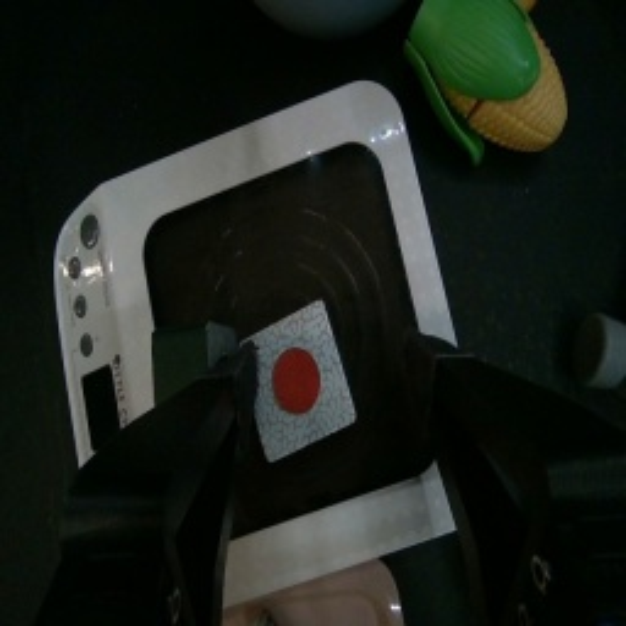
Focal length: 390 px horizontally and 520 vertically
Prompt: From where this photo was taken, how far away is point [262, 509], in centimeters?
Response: Depth: 16.6 cm.

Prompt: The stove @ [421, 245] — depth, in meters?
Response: Roughly 0.171 m.

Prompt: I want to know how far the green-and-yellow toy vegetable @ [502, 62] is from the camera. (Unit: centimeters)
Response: It's roughly 16.9 cm from the lens.

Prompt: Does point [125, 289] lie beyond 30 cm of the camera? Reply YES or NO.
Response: NO

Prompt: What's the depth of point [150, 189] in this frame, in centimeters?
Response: I'd say 17.9 cm.

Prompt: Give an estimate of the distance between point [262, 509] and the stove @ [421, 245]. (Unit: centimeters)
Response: About 11.2 cm, straight-line.

